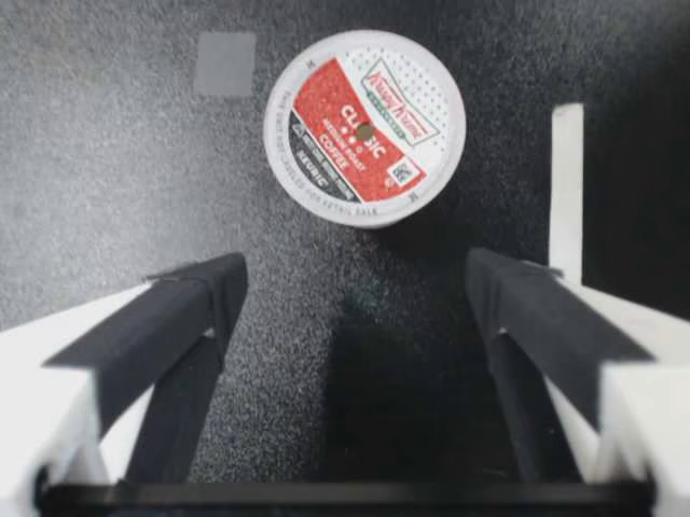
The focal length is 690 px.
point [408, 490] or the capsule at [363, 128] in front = point [408, 490]
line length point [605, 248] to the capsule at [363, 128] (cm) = 8.3
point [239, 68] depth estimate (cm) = 21.8
